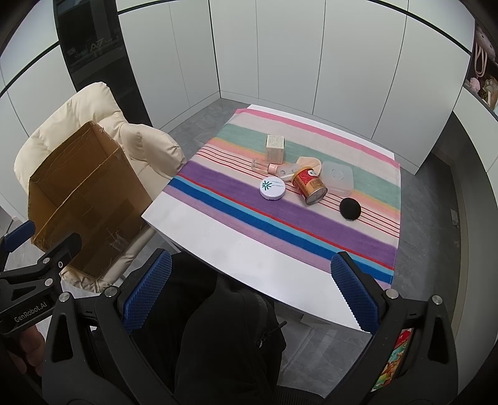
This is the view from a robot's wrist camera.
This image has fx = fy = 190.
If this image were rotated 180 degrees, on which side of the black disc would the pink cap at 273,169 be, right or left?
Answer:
right
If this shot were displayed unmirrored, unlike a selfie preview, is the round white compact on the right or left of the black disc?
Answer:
left
